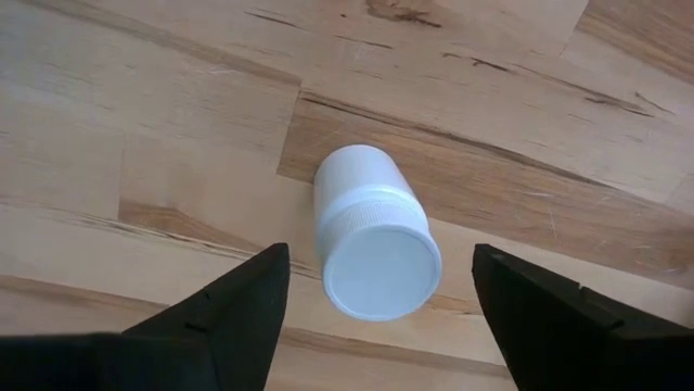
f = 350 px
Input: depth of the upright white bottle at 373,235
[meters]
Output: About 0.098 m
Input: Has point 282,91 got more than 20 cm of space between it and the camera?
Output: No
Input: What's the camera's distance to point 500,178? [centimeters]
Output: About 17.5 cm
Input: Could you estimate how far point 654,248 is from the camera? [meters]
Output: About 0.203 m
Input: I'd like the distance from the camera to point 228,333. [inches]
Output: About 2.6 in
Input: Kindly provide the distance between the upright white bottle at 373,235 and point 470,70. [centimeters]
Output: About 9.5 cm
